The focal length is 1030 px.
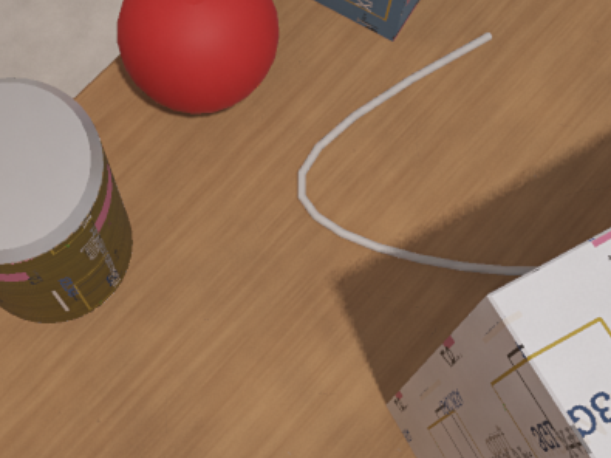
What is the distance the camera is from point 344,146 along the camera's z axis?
1.623 feet

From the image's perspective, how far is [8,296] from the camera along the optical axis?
0.41 metres

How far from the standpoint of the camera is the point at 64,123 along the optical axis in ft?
1.22

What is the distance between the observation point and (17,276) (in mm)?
378

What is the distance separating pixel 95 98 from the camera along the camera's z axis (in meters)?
0.50
